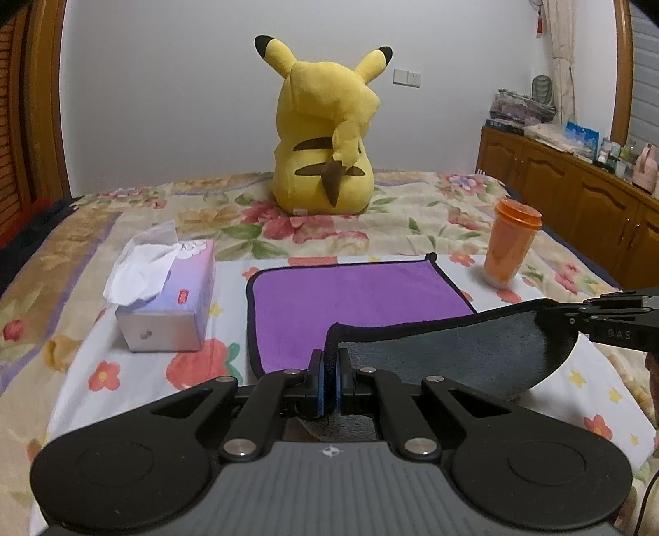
I want to know how far the orange lidded cup near 511,243 is from the camera. Roughly is fine.
Approximately 0.41 m
which is nearer, the yellow Pikachu plush near 325,136 or the tissue box near 165,297
The tissue box
The wooden cabinet near 577,189 — depth? Roughly is fine.
Approximately 1.05 m
Which is the more faraway one, pixel 375,152 or the purple towel near 350,297?
Pixel 375,152
Need the farther of pixel 236,178 and pixel 563,134 from the camera.
Pixel 563,134
